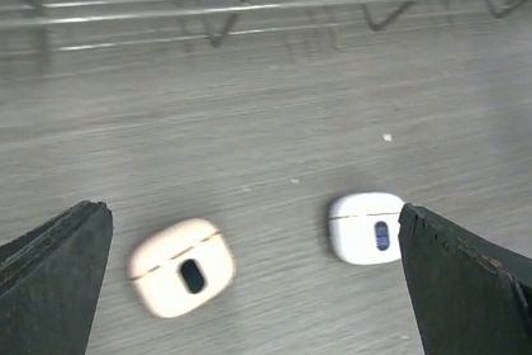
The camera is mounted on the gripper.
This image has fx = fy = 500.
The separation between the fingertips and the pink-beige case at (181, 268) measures 123 mm.
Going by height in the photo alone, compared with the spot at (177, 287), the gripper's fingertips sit higher.
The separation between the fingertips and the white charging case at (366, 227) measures 168 mm.
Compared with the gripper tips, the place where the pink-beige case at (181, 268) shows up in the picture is lower.
